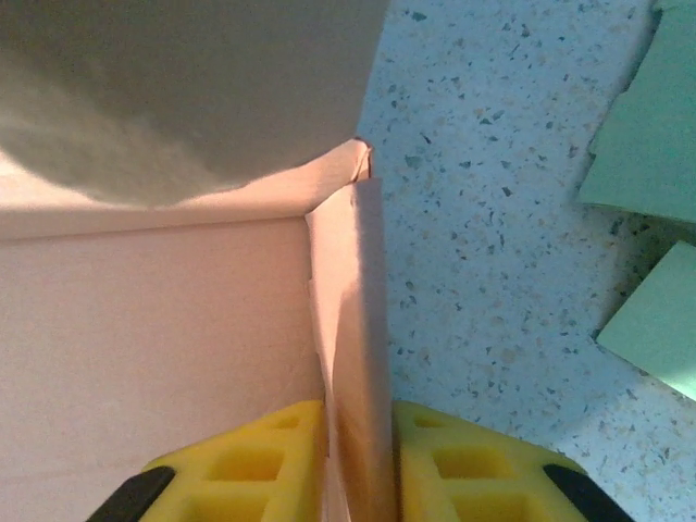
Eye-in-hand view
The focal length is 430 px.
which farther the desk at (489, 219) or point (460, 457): The desk at (489, 219)
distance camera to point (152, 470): 6.3 cm
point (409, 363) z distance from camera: 11.3 cm
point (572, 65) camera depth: 11.9 cm
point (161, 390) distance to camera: 10.2 cm
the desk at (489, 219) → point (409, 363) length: 4.5 cm
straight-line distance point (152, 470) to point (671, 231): 14.4 cm
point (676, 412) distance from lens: 12.5 cm
